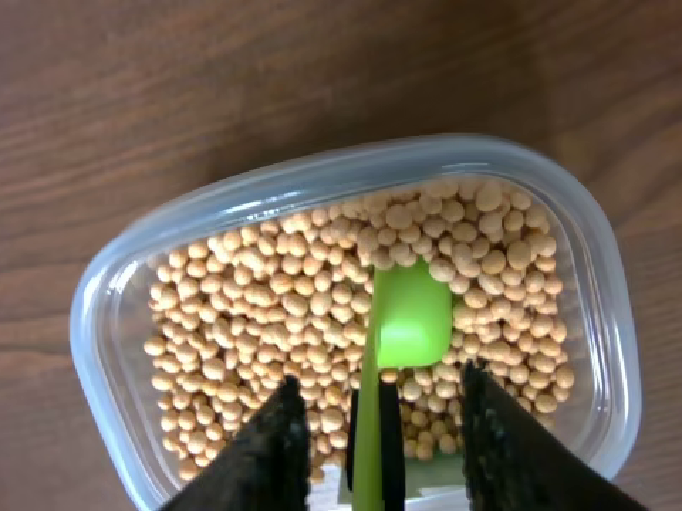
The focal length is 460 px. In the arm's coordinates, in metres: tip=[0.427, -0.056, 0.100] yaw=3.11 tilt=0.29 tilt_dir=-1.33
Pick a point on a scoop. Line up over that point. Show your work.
Scoop: at (409, 331)
Going straight down, the gripper lands at: (381, 348)
Gap right in the image ≈ 0.008 m
Gap up in the image ≈ 0.005 m
Image right, in the arm's axes = (cos(yaw), sin(yaw)) = (cos(3.11), sin(3.11)) = (-1.000, 0.032)
Image up, in the arm's axes = (-sin(yaw), cos(yaw)) = (-0.032, -1.000)
Move = gap right × image right + gap up × image up = 0.008 × (-1.000, 0.032) + 0.005 × (-0.032, -1.000) = (-0.008, -0.005) m
Goal = tip + move = (0.427, -0.056) + (-0.008, -0.005) = (0.419, -0.061) m
Distance to move = √((-0.008)² + (-0.005)²) = 0.009 m
Lined up to begin with (within 0.02 m)? 0.009 < 0.02, so yes
